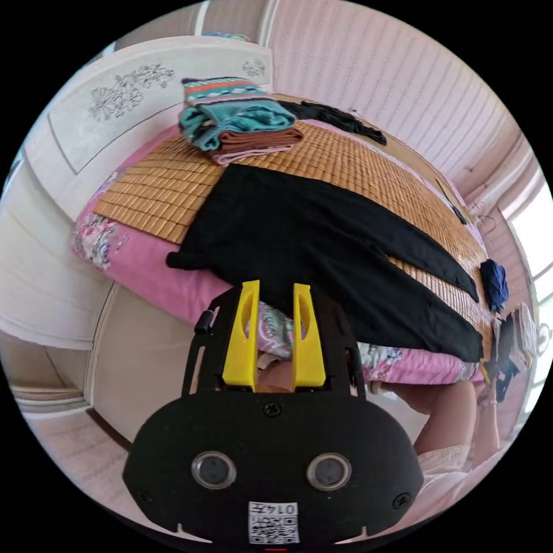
Identify the one closer to the camera: the spot at (178, 177) or the spot at (411, 317).
a) the spot at (178, 177)
b) the spot at (411, 317)
Answer: b) the spot at (411, 317)
how far away is the spot at (154, 261) from the camera in this shot
a) 10.7 inches
b) 17.4 inches
Answer: a) 10.7 inches
Which of these two is further from the camera: the spot at (265, 144), the spot at (298, 265)?
a) the spot at (298, 265)
b) the spot at (265, 144)
Answer: b) the spot at (265, 144)
